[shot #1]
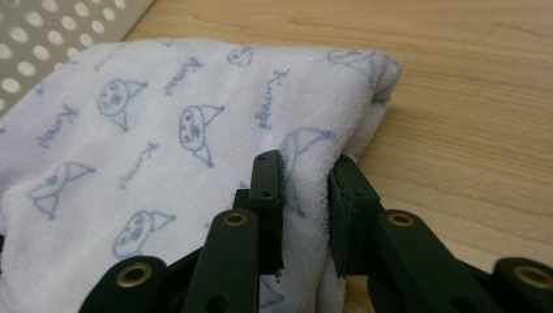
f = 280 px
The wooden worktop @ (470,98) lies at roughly thirteen centimetres from the camera.
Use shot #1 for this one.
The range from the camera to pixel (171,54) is fifteen centimetres.
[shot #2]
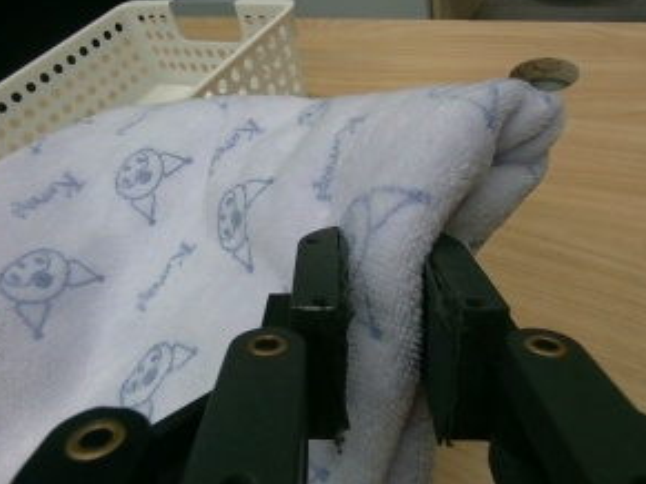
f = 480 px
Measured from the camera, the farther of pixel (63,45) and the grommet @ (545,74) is pixel (63,45).
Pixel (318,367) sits seven centimetres from the camera.
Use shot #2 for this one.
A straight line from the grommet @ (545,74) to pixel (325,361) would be thirty-six centimetres long.
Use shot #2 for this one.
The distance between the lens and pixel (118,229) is seventeen centimetres.
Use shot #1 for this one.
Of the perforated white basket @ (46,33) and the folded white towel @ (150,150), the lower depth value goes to the folded white towel.
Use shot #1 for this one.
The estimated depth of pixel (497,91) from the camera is thirteen centimetres.
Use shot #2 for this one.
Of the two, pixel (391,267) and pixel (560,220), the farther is pixel (560,220).
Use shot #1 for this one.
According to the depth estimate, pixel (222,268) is five centimetres from the camera.
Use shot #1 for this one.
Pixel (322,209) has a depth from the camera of eight centimetres.
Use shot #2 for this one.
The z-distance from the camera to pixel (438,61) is forty-one centimetres.
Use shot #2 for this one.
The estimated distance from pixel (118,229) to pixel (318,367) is twelve centimetres.
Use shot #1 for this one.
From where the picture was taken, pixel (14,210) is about thirteen centimetres away.
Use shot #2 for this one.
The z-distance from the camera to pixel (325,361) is seven centimetres.
